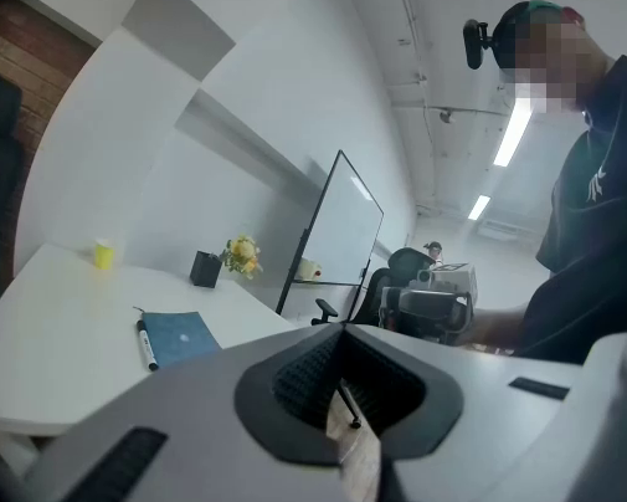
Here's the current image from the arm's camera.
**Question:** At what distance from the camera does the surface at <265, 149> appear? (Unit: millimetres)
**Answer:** 993 millimetres

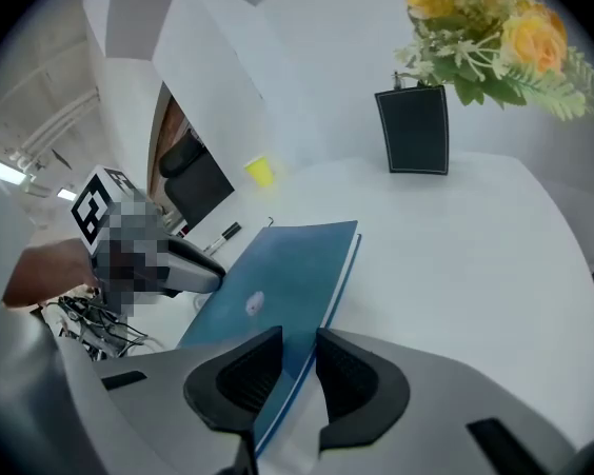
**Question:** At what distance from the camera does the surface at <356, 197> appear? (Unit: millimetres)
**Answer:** 215 millimetres

